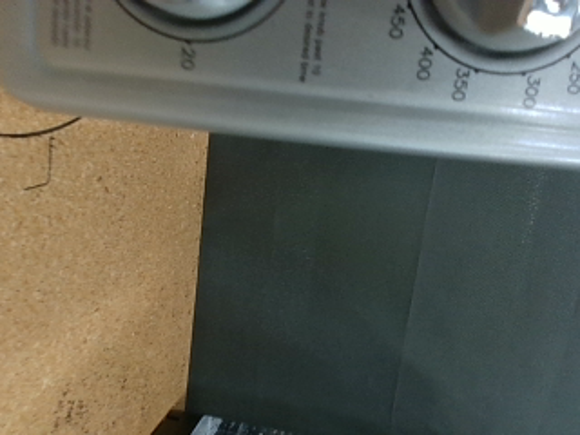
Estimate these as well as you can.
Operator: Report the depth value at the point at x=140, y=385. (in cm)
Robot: The camera is 41.7 cm from the point at x=140, y=385.
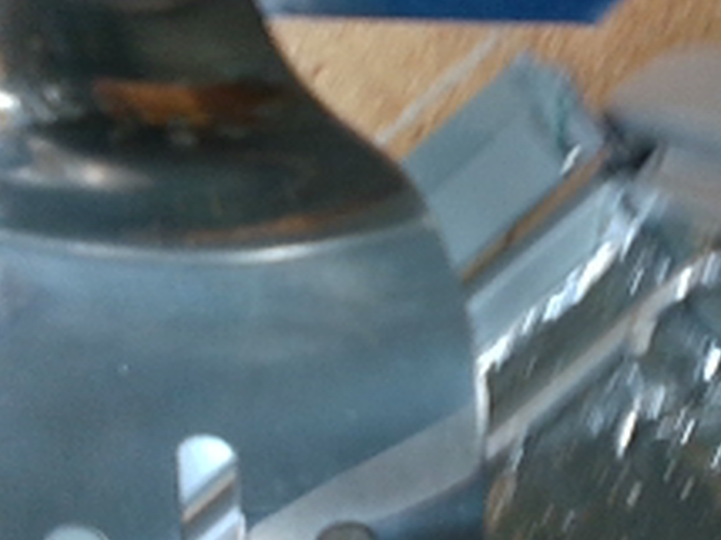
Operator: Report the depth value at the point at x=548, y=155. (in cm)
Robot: The camera is 18.6 cm from the point at x=548, y=155.
